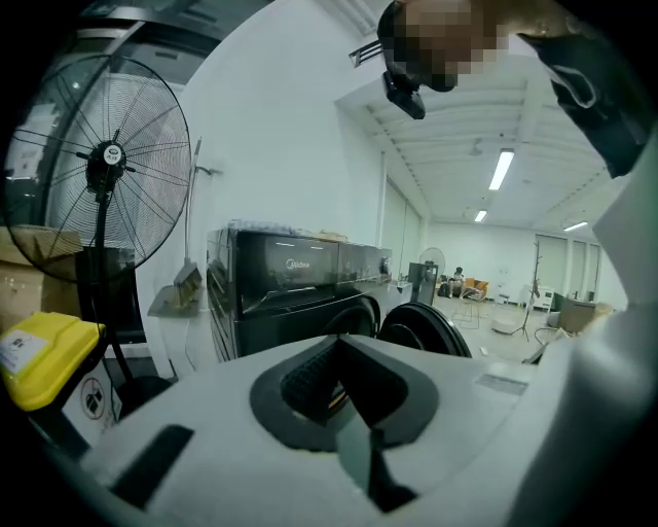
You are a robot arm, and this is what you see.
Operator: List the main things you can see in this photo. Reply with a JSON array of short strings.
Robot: ["black standing fan", "yellow lid", "cardboard box", "broom", "dustpan", "black appliance", "ceiling lights", "person", "gripper"]
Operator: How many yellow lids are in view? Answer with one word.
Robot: One
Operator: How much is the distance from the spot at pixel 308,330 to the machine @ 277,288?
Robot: 11.7 cm
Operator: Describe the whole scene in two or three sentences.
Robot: This is a wide-angle view of a large white room with lights on the ceiling, seen past a pale gripper with dark parts. A standing fan, a cardboard box and a bin with a yellow lid are on the left, with a shiny black appliance near the middle. A person with a blurred face leans in at the top, and furniture and someone seated can be seen at the far end of the room.
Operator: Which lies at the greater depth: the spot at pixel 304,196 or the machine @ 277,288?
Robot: the spot at pixel 304,196
